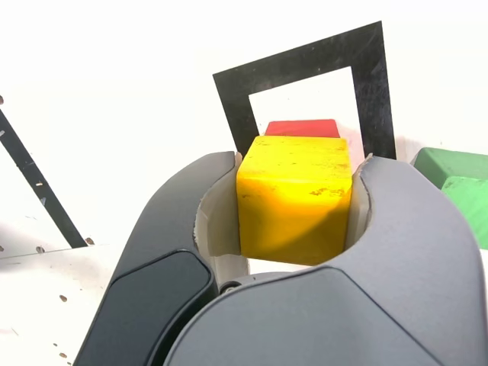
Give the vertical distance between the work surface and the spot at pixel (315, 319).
around 0.148 meters
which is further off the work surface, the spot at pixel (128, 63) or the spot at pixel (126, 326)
the spot at pixel (126, 326)
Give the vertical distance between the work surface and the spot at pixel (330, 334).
around 0.150 meters
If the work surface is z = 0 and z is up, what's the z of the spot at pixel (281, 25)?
around 0.000 meters
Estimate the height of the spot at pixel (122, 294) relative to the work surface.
around 0.144 meters
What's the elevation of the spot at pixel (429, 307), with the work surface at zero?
around 0.143 meters
